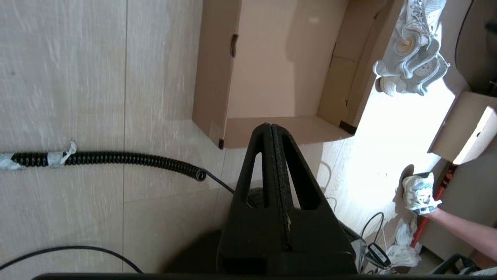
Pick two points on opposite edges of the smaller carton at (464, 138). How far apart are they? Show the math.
True size: about 29.9 cm
Edge pixels: (451, 162), (488, 96)
Apparent size = sqrt((488 - 451)^2 + (162 - 96)^2) = 76 px
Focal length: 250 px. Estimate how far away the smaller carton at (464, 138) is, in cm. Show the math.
Distance = focal length * true size / apparent size = 250 * 29.9 / 76 = 98.4 cm
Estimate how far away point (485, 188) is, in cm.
128.0
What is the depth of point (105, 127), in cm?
41.5
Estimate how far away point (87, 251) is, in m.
0.497
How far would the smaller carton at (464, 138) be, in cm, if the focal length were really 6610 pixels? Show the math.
Distance = focal length * true size / apparent size = 6610 * 29.9 / 76 = 2600.5 cm
